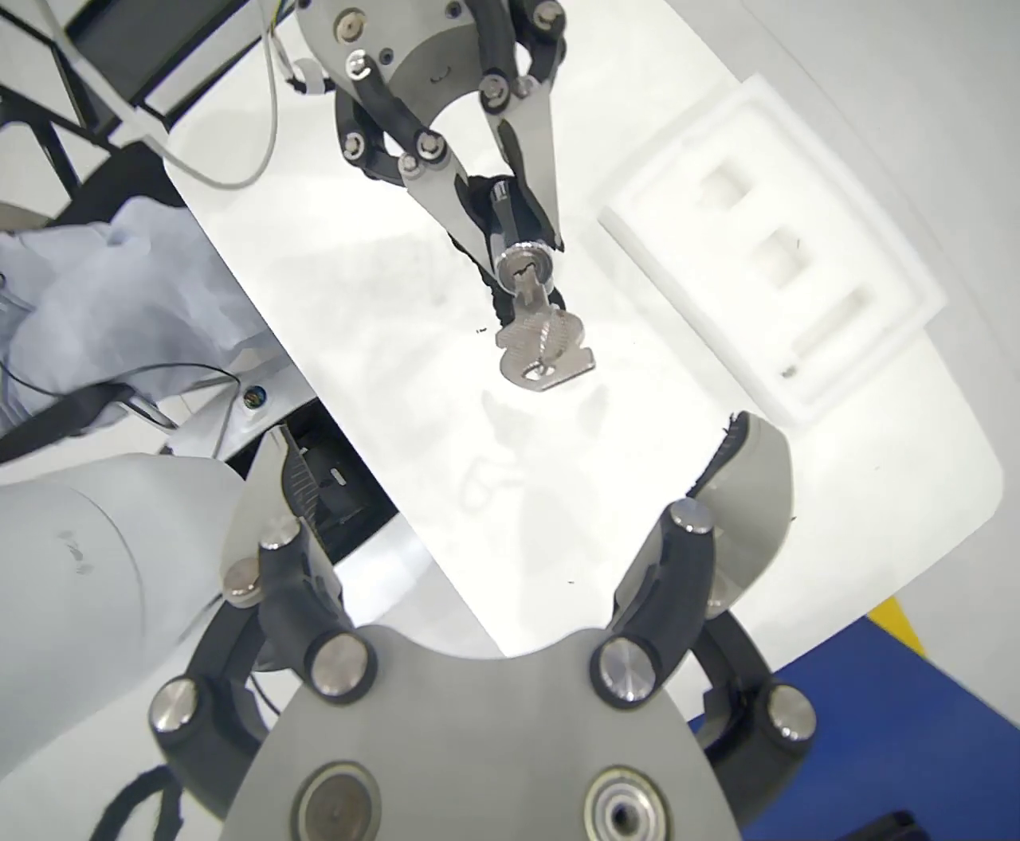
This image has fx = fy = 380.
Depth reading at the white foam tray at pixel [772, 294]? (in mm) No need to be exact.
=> 375
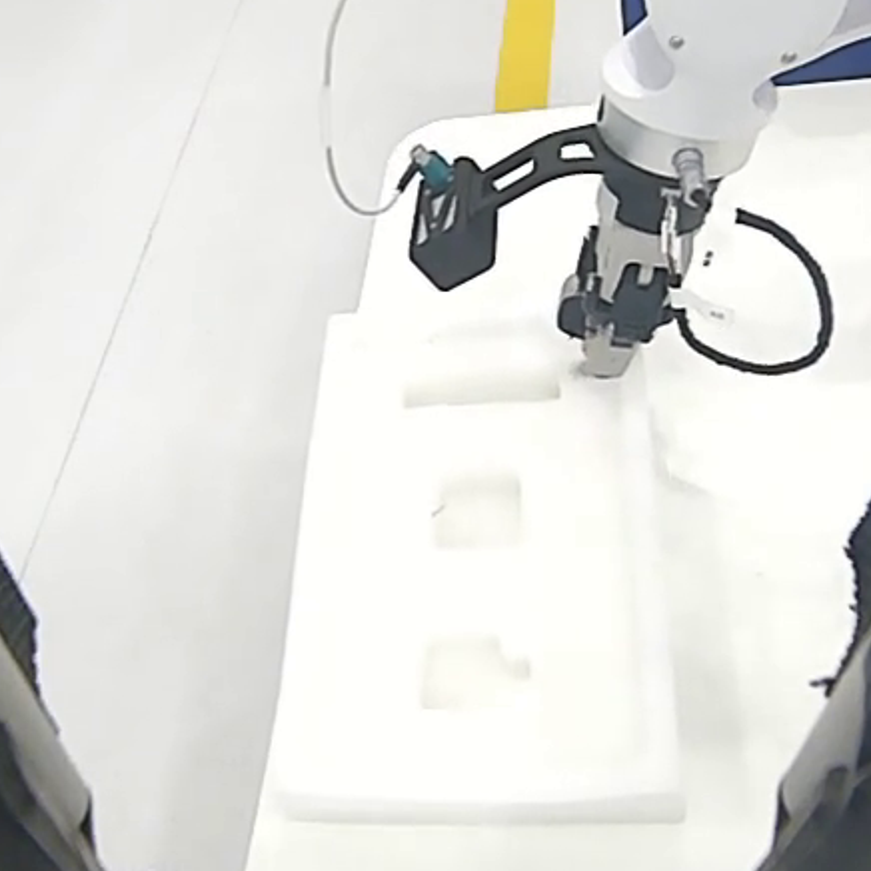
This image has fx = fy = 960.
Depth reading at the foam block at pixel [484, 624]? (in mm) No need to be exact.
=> 502
